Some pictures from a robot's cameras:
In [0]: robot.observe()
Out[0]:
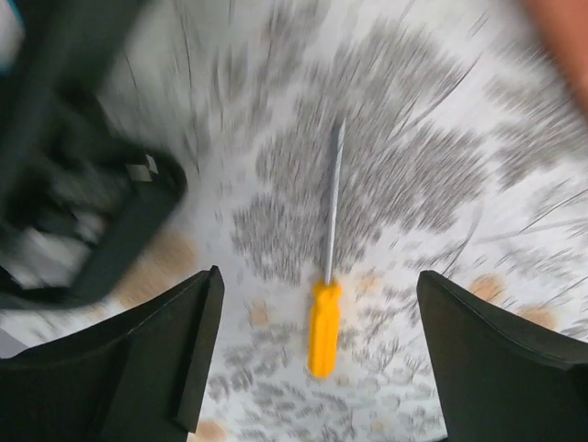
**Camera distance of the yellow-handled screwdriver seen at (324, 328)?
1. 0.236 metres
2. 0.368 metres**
1

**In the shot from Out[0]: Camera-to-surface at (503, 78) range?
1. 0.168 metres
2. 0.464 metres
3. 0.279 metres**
1

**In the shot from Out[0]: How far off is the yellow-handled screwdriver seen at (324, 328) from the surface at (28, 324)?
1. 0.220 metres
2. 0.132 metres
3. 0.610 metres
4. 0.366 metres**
1

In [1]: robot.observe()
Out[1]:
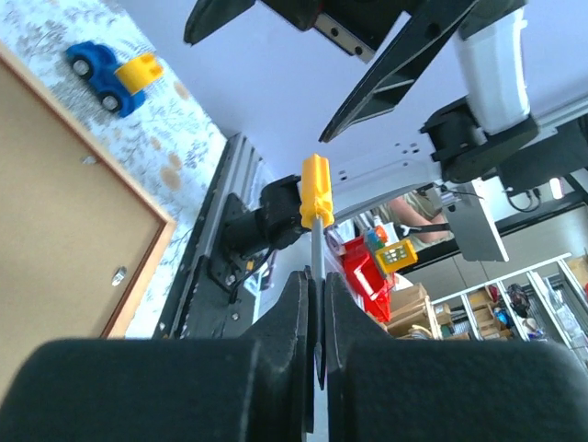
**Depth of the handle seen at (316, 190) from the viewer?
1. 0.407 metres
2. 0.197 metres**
2

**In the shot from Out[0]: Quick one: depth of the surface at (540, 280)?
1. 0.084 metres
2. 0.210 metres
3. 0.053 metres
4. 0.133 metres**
2

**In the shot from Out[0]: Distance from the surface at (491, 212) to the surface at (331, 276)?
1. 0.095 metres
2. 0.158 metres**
1

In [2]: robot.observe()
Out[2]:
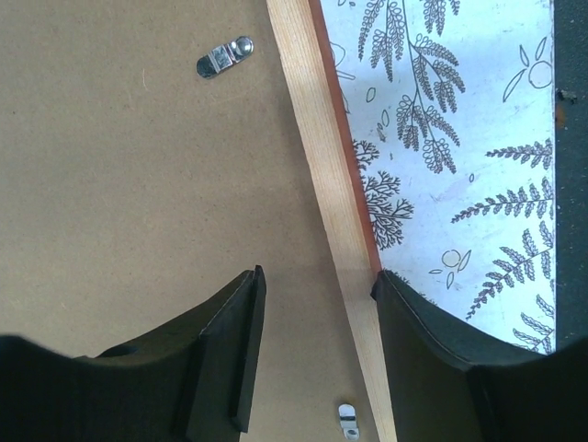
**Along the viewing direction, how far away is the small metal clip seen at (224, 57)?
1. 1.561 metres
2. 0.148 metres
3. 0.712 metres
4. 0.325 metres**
2

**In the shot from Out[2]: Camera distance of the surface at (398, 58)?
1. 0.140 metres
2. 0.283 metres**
1

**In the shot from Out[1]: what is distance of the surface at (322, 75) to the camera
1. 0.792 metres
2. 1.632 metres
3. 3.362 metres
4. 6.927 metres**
1

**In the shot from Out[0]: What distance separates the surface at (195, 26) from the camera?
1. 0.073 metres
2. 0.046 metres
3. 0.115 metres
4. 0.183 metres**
4

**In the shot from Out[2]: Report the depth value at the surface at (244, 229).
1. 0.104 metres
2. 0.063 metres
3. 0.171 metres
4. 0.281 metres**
3

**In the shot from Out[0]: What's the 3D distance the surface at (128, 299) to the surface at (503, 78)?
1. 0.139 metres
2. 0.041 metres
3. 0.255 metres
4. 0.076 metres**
3

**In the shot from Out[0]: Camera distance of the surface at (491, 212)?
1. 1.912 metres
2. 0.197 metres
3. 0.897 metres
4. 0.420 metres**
2

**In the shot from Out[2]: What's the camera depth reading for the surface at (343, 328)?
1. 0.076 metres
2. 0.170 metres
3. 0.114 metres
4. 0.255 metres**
2

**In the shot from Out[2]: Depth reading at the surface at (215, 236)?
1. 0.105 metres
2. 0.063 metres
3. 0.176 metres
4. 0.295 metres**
3

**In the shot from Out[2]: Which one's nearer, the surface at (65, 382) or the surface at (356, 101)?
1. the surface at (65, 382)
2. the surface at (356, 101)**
1

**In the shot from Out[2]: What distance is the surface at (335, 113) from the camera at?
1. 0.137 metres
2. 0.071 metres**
1

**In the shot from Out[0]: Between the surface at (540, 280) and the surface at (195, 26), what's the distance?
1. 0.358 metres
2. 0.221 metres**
2

